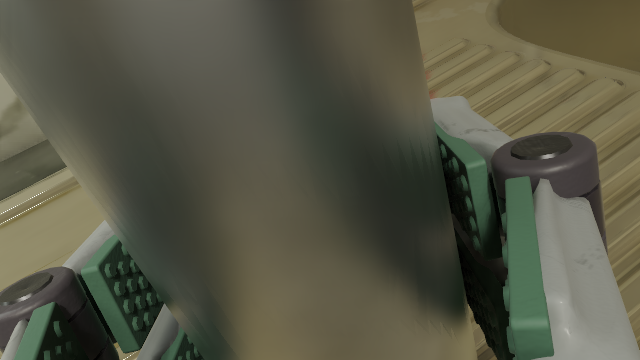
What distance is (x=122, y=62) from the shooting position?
0.194 ft

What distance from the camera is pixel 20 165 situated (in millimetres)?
429

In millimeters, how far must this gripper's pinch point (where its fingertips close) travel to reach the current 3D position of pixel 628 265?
143

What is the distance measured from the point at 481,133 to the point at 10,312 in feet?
0.288

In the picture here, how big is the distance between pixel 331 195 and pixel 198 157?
0.020 meters

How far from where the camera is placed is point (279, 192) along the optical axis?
7.2 cm

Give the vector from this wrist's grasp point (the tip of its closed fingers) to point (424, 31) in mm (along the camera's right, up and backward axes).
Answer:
(88, 141, -298)

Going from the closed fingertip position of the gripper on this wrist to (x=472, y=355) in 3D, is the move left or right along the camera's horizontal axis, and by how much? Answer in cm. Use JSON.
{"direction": "right", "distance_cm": 4.0}

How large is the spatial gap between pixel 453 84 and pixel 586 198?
10.77 inches

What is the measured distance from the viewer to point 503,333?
0.100 meters

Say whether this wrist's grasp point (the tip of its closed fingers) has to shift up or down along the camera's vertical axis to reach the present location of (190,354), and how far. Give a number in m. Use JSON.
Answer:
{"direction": "down", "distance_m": 0.023}

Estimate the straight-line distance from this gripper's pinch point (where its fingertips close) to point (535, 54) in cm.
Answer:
28.3

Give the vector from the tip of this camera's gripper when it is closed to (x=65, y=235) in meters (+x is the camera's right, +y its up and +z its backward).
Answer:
(-0.164, -0.018, -0.206)

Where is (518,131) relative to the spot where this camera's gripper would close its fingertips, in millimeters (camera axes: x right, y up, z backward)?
(110, 45, -153)

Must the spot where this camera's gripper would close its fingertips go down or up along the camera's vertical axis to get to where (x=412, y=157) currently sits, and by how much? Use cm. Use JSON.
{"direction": "up", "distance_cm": 2.2}

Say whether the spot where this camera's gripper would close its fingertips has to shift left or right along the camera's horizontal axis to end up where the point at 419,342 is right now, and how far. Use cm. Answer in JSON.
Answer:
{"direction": "right", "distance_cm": 2.1}

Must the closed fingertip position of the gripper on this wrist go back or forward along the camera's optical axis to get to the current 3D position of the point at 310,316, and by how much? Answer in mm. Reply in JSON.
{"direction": "back", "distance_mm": 42}

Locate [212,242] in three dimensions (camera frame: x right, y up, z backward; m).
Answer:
(-0.016, -0.009, -0.076)

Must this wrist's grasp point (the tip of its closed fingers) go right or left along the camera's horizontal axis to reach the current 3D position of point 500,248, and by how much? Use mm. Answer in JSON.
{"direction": "right", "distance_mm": 34}

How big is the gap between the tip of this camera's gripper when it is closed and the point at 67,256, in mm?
236
